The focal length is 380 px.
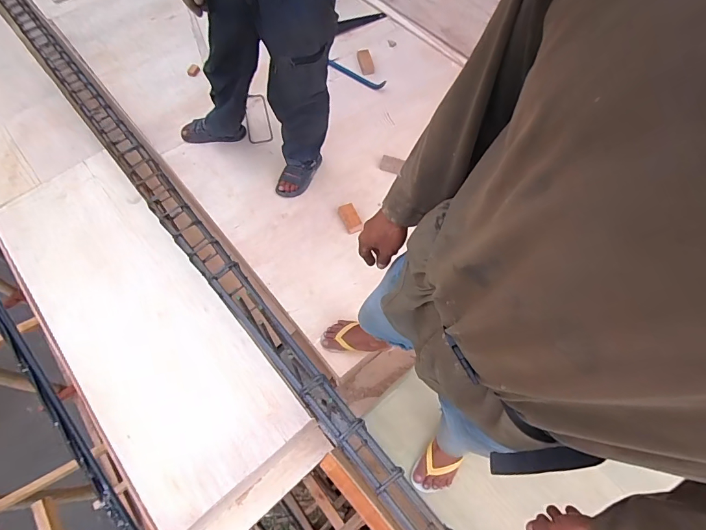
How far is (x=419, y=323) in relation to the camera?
46.8cm

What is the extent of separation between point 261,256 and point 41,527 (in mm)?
1225

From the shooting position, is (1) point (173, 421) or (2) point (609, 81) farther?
(1) point (173, 421)

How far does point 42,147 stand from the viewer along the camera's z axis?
170.2 centimetres

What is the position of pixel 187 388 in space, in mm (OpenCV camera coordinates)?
(-574, 426, 1332)

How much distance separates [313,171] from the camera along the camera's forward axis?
165.5cm

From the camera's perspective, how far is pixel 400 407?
1237 millimetres

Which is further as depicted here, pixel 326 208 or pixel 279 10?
pixel 326 208

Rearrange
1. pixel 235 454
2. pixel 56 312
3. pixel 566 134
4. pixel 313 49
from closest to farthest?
1. pixel 566 134
2. pixel 313 49
3. pixel 235 454
4. pixel 56 312

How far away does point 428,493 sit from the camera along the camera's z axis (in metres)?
1.143

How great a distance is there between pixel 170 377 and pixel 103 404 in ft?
0.664

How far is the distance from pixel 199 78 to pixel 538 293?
2.175 metres

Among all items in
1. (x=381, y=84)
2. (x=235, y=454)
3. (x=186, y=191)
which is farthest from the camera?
(x=381, y=84)

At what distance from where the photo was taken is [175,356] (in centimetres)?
136.3

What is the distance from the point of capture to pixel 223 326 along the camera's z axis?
1.417 m

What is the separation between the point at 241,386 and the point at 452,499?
0.752 metres

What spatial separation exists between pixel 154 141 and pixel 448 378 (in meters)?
1.805

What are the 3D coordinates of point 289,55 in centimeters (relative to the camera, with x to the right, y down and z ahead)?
(-17.6, -58.3, 107.1)

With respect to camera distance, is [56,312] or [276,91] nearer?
[276,91]

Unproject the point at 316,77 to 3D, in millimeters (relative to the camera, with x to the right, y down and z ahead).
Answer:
(-112, -584, 1200)

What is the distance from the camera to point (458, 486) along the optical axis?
1.161m

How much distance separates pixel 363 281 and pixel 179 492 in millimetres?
892

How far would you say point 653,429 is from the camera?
20.9 centimetres
